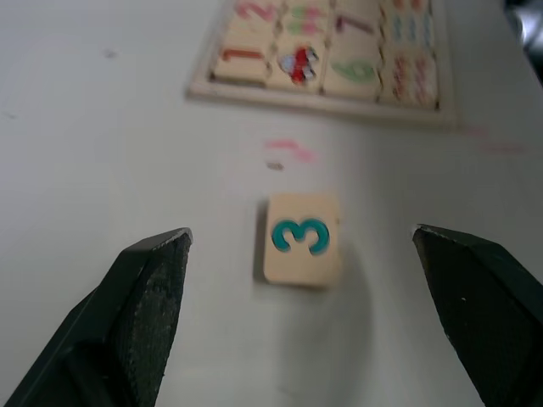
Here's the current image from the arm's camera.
- viewer distance to the surface at <439, 69>: 174 mm
- measured depth of the surface at <456, 265>: 80 mm
- viewer distance to the surface at <282, 49>: 175 mm
- depth of the surface at <432, 28>: 189 mm
- depth to the surface at <299, 291>: 119 mm
